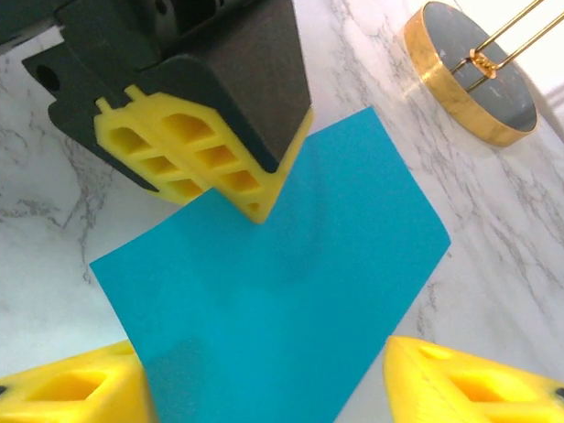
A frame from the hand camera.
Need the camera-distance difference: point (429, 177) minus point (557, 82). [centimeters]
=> about -16.1 cm
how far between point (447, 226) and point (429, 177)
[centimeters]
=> about 3.7 cm
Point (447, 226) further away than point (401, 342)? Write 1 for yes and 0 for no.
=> 1
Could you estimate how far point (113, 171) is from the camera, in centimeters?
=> about 13.9 cm
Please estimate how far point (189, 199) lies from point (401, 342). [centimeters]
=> about 7.5 cm
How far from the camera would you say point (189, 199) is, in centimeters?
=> about 11.7 cm
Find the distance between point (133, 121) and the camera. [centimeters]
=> about 8.4 cm
